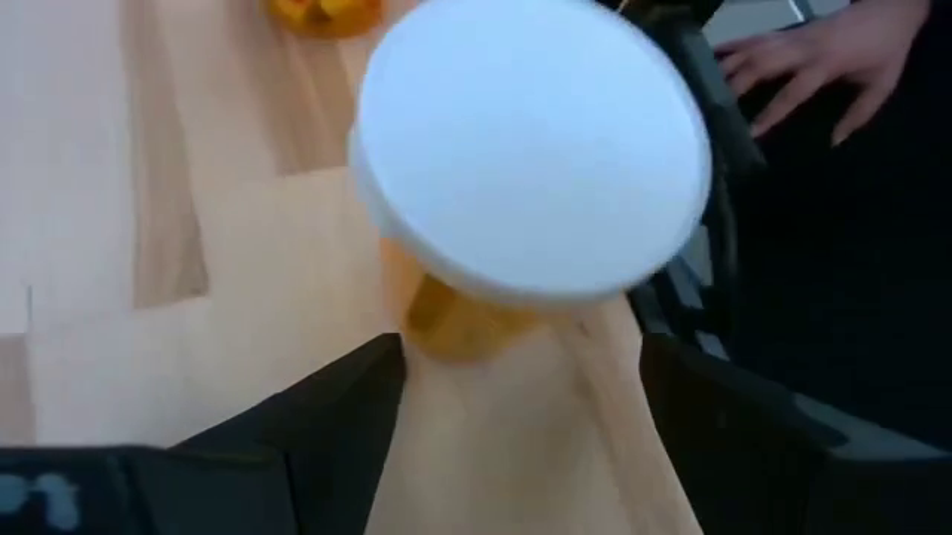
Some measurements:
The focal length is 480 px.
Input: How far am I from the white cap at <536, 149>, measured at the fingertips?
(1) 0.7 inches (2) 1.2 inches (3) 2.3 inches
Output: (3)
